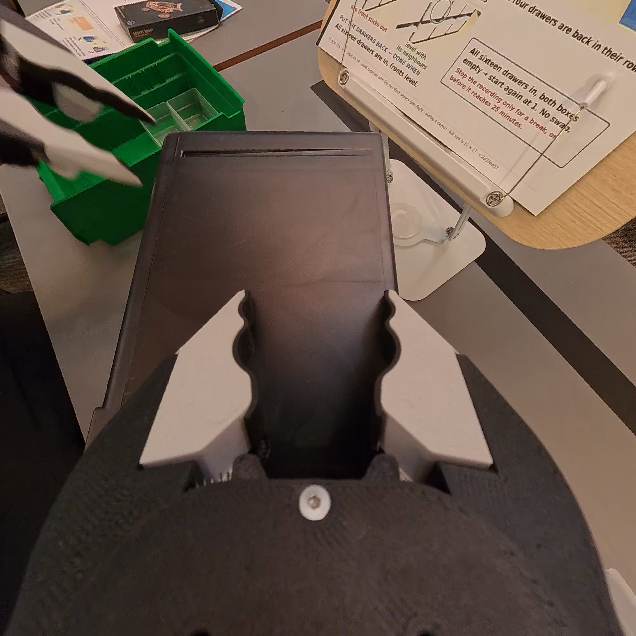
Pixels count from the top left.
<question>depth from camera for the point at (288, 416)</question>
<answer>Measured from the camera, the point at (288, 416) is 5.2 in away.</answer>
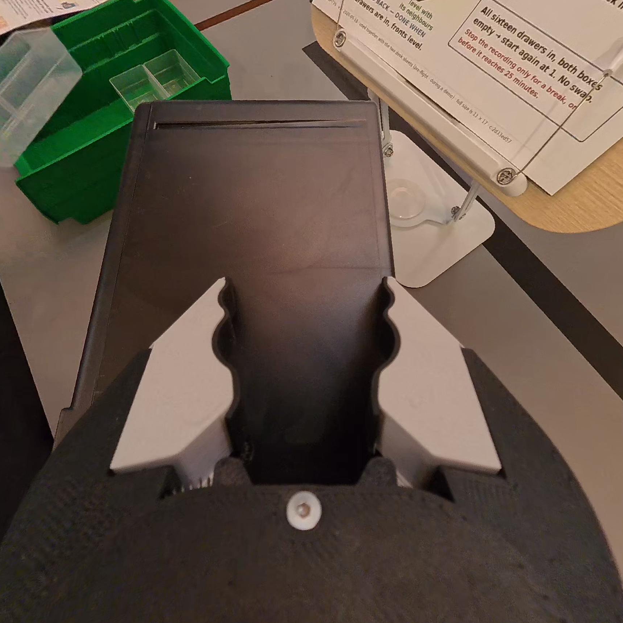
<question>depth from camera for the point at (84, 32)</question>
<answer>Measured from the camera, the point at (84, 32) is 15.7 in away.</answer>
